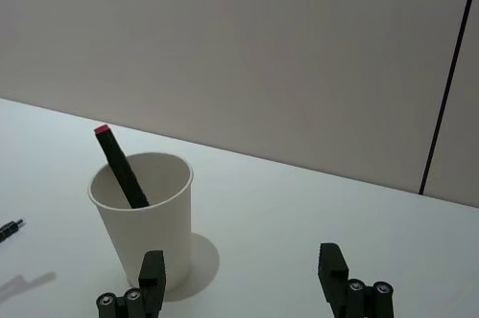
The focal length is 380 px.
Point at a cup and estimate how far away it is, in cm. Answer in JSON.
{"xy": [158, 226], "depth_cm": 30.6}
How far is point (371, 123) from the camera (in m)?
0.456
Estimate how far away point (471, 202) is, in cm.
44.4
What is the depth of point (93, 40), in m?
0.590
